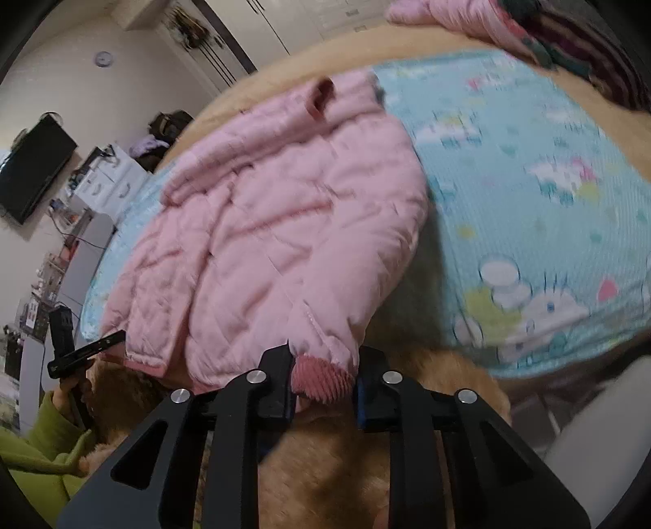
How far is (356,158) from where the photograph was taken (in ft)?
0.83

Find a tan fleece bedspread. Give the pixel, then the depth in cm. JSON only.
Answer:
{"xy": [346, 467], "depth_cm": 12.9}

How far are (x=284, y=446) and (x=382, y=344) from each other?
114mm

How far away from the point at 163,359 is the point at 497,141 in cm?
51.6

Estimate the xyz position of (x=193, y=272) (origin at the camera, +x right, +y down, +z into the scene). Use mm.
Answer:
(-170, 6, 294)

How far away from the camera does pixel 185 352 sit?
244 mm

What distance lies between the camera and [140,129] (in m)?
1.69

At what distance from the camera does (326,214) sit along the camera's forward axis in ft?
0.75

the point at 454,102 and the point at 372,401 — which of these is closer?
the point at 372,401

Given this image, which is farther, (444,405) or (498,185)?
(498,185)

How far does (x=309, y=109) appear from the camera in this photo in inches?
12.32

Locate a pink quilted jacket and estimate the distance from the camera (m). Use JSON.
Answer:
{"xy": [276, 228], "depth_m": 0.248}

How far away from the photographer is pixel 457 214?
0.20m

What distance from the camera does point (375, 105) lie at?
322mm

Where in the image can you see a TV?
(32, 171)

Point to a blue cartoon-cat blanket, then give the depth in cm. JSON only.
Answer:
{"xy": [528, 182], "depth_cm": 18.5}

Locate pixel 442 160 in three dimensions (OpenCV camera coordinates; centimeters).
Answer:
(13.7, -12.5, 24.9)

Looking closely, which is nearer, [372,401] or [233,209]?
[372,401]

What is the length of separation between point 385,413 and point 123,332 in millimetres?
440

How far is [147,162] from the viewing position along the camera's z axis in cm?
146.9

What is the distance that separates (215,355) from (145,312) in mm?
200
